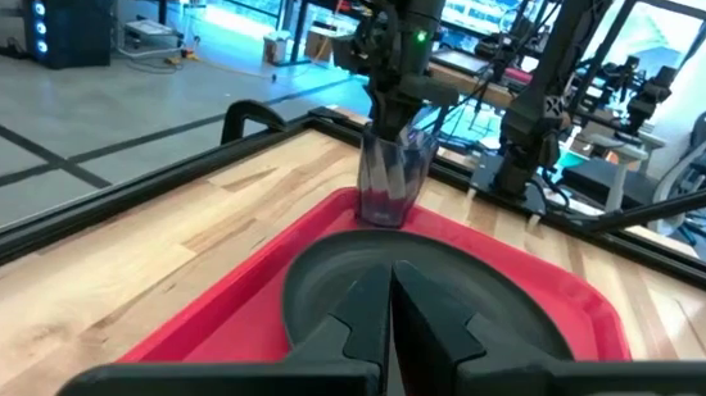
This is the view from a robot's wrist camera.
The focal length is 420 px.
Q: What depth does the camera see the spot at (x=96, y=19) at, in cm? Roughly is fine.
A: Looks like 308 cm.
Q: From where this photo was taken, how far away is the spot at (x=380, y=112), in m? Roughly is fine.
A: Roughly 0.49 m from the viewpoint.
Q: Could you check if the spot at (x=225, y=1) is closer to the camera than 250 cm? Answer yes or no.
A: no
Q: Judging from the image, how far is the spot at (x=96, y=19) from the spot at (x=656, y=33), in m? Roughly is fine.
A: 4.37 m or so.
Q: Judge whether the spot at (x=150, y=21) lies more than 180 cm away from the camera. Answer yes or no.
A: yes
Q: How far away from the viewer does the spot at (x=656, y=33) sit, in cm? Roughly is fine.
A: About 337 cm.
